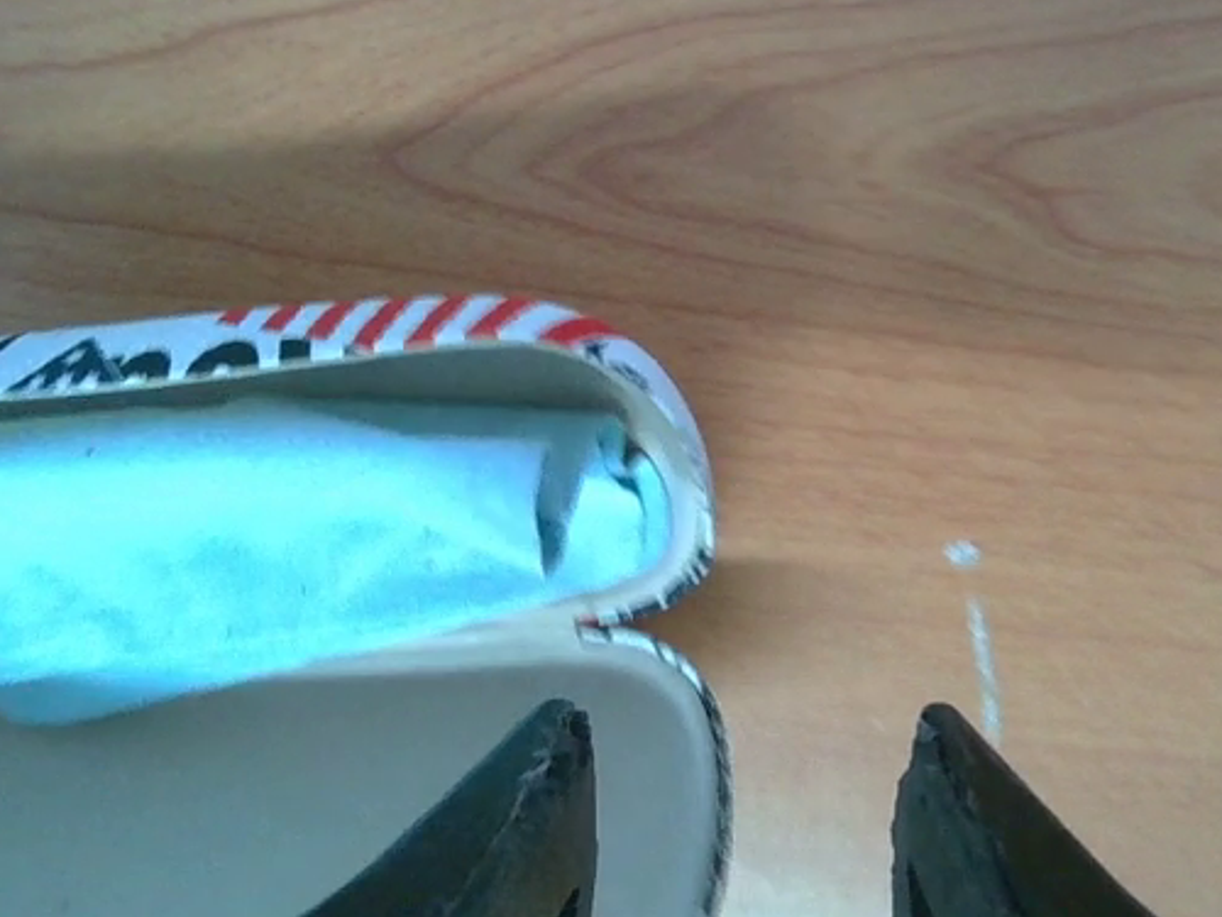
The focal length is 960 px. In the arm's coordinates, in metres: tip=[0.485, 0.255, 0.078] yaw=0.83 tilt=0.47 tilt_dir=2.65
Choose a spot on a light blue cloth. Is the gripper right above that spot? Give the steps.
Light blue cloth: pixel (152, 553)
Where the gripper would land: (801, 599)
Gap right in the image ≈ -0.102 m
Gap up in the image ≈ 0.010 m
Image right, in the arm's axes = (cos(yaw), sin(yaw)) = (cos(0.83), sin(0.83)) = (0.675, 0.738)
Image up, in the arm's axes = (-sin(yaw), cos(yaw)) = (-0.738, 0.675)
Move = gap right × image right + gap up × image up = -0.102 × (0.675, 0.738) + 0.010 × (-0.738, 0.675) = (-0.076, -0.069) m
Target = tip + move = (0.485, 0.255) + (-0.076, -0.069) = (0.409, 0.186) m
Length of the move = √((-0.076)² + (-0.069)²) = 0.103 m
Lined up (within 0.02 m)? 0.103 ≥ 0.02, so no
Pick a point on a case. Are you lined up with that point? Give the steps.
Case: pixel (135, 852)
Where the gripper would land: (801, 599)
Gap right in the image ≈ -0.096 m
Gap up in the image ≈ -0.033 m
Image right, in the arm's axes = (cos(yaw), sin(yaw)) = (cos(0.83), sin(0.83)) = (0.675, 0.738)
Image up, in the arm's axes = (-sin(yaw), cos(yaw)) = (-0.738, 0.675)
Move = gap right × image right + gap up × image up = -0.096 × (0.675, 0.738) + (-0.033) × (-0.738, 0.675) = (-0.040, -0.093) m
Target = tip + move = (0.485, 0.255) + (-0.040, -0.093) = (0.445, 0.162) m
Length of the move = √((-0.040)² + (-0.093)²) = 0.101 m
Lined up (within 0.02 m)? 0.101 ≥ 0.02, so no
